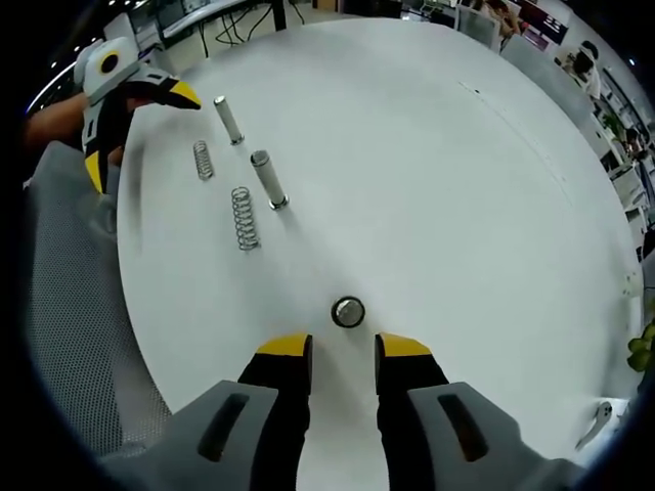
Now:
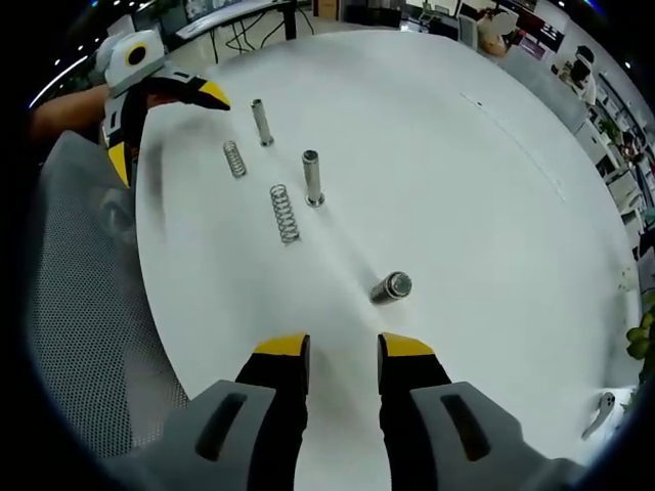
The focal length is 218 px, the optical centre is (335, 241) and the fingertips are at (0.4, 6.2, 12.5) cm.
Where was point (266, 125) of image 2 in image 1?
[234, 123]
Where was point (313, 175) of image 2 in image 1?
[268, 177]
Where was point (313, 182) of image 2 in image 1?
[271, 185]
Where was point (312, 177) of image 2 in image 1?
[268, 180]
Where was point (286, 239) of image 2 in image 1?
[245, 247]
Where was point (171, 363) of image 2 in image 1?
[147, 367]
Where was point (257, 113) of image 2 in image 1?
[223, 111]
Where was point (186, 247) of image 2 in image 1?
[158, 252]
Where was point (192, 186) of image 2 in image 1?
[167, 188]
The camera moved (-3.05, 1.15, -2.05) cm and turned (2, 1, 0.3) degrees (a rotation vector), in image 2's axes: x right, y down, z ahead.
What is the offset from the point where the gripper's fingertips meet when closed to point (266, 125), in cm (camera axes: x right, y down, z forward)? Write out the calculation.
In image 1: (234, 123)
Lens distortion: too large to triangulate
Estimated depth ~ 19.7 cm
Right of the camera ~ -7.2 cm
Down from the camera ~ -12.2 cm
From the fingertips = (right, down, depth) - fingertips = (-7.2, -12.2, 19.7) - (0.4, 6.2, 12.5) = (-7.6, -18.4, 7.2) cm
Would closing now pinch that exact spot? no
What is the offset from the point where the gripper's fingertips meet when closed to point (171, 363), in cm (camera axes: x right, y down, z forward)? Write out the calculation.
In image 1: (147, 367)
Lens distortion: too large to triangulate
Estimated depth ~ 13.1 cm
Right of the camera ~ -14.9 cm
Down from the camera ~ 11.1 cm
From the fingertips = (right, down, depth) - fingertips = (-14.9, 11.1, 13.1) - (0.4, 6.2, 12.5) = (-15.3, 4.9, 0.6) cm
Would closing now pinch that exact spot? no
